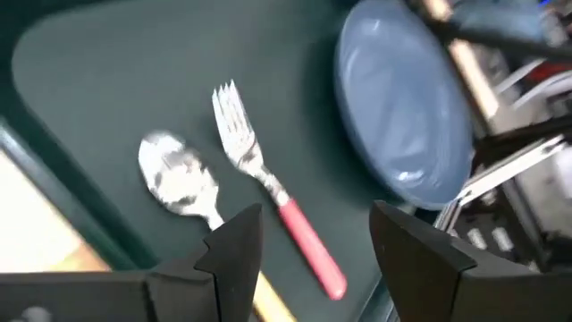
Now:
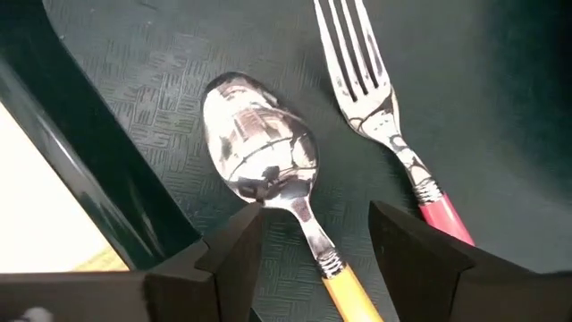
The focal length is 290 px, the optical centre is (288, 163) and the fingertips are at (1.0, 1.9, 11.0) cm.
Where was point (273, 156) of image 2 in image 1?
[190, 180]
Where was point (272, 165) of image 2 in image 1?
[190, 186]
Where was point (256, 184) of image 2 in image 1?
[180, 199]
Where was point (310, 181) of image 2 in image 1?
[213, 197]
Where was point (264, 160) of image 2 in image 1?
[185, 183]
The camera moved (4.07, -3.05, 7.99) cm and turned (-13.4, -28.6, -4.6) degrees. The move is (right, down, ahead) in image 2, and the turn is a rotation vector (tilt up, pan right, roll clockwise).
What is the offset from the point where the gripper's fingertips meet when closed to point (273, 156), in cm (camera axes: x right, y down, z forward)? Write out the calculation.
In image 1: (190, 180)
Lens distortion: small
Corrected for the turn = (190, 180) rotated by (13.4, 28.6, 4.6) degrees = (341, 109)
Parallax in x = 341 - 273 = 68 px
Pixels from centre = 341 - 288 = 53 px
Depth = (focal length * move right - pixels from centre * move ahead) / parallax = (290 * 4.07 - 53 * 7.99) / 68 = (1180.3 - 423.47) / 68 = 756.83 / 68 = 11.1 cm
Right of the camera = (x - centre x) * depth / focal length = (273 - 288) * 11.1 / 290 = -0.6 cm
Down from the camera = (y - centre y) * depth / focal length = (156 - 163) * 11.1 / 290 = -0.3 cm
Offset = (right, down, depth) - fingertips = (-0.6, -0.3, 11.1) - (1.0, 1.9, 11.0) = (-1.6, -2.2, 0.1) cm
Between the fingers? no
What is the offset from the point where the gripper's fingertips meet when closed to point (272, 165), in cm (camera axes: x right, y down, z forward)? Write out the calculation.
In image 1: (190, 186)
Lens distortion: small
Corrected for the turn = (190, 186) rotated by (13.4, 28.6, 4.6) degrees = (340, 115)
Parallax in x = 340 - 272 = 68 px
Pixels from centre = 340 - 288 = 52 px
Depth = (focal length * move right - pixels from centre * move ahead) / parallax = (290 * 4.07 - 52 * 7.99) / 68 = (1180.3 - 415.48) / 68 = 764.82 / 68 = 11.2 cm
Right of the camera = (x - centre x) * depth / focal length = (272 - 288) * 11.2 / 290 = -0.6 cm
Down from the camera = (y - centre y) * depth / focal length = (165 - 163) * 11.2 / 290 = 0.1 cm
Offset = (right, down, depth) - fingertips = (-0.6, 0.1, 11.2) - (1.0, 1.9, 11.0) = (-1.6, -1.8, 0.2) cm
Between the fingers? maybe
